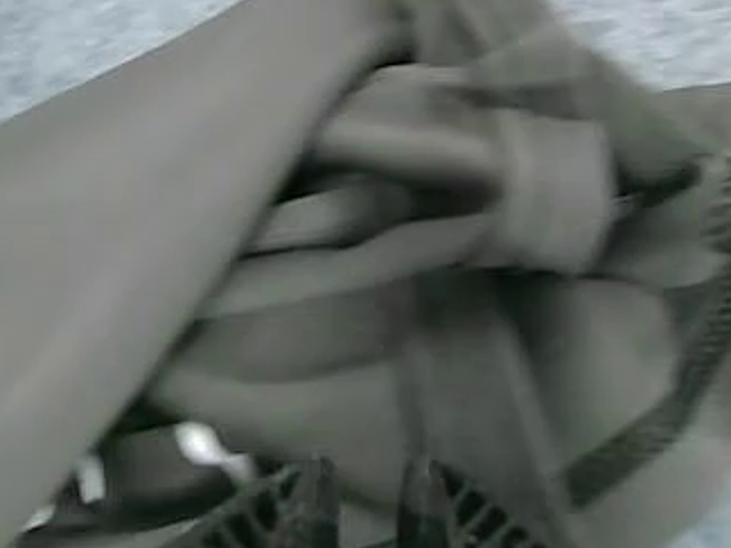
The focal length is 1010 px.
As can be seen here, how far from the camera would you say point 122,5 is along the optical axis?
0.248 m

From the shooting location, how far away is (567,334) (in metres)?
0.143

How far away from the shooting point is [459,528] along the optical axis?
0.112 m

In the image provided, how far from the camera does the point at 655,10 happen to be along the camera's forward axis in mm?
215

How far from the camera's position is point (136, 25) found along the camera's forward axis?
244 mm

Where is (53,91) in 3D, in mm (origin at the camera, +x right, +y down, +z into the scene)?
(-69, -40, 235)

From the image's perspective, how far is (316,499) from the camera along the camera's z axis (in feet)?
0.389

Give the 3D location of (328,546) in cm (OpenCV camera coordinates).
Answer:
(-0.4, 3.2, 11.9)

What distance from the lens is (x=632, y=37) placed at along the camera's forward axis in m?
0.212

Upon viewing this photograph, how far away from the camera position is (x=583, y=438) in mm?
140

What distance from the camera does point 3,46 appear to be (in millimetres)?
248
